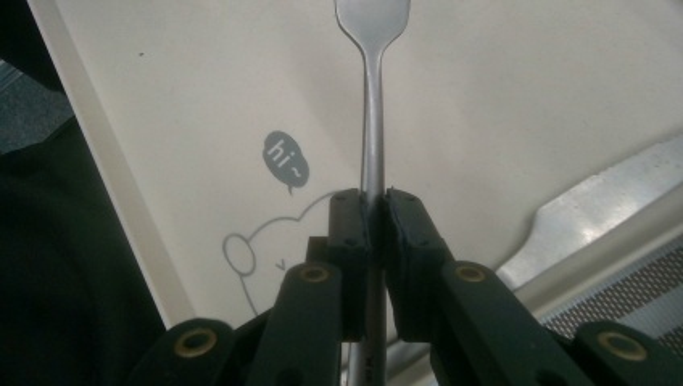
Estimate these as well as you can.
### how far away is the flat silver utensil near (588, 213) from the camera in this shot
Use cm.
I'd estimate 13.3 cm.

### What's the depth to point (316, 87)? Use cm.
Around 17.3 cm.

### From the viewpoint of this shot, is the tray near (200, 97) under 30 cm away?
yes

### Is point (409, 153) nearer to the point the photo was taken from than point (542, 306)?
no

